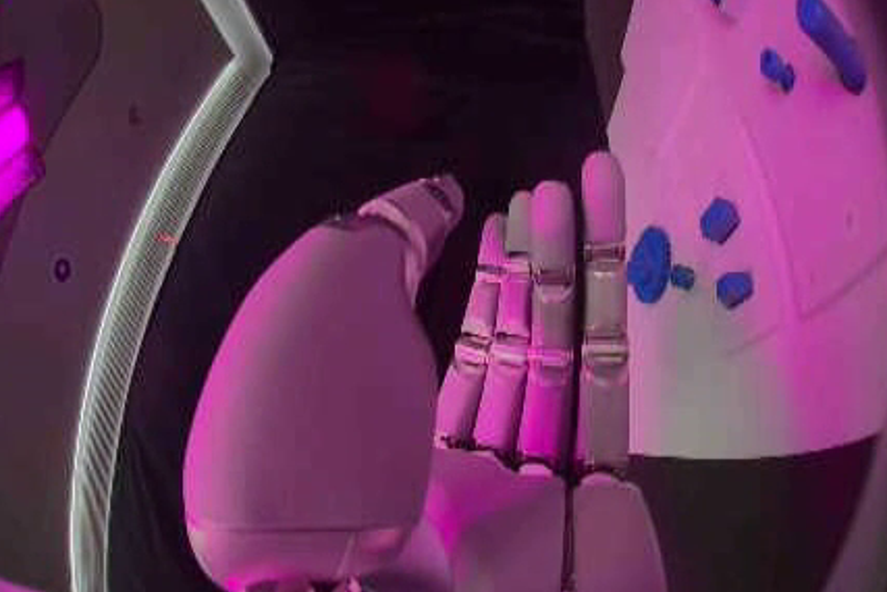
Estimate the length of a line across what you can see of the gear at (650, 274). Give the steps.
Physical size ~ 5.4 cm
Opposite edges: (646, 229), (653, 301)
Size in pixels = sqrt((653 - 646)**2 + (301 - 229)**2) = 72 px
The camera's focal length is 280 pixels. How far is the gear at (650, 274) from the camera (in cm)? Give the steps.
Distance = focal length * physical size / size in pixels = 280 * 5.4 / 72 = 21.0 cm
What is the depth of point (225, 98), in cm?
136.1
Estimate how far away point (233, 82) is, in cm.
139.0
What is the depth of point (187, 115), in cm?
122.1
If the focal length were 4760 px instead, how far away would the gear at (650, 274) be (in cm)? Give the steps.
Distance = focal length * physical size / size in pixels = 4760 * 5.4 / 72 = 357.0 cm
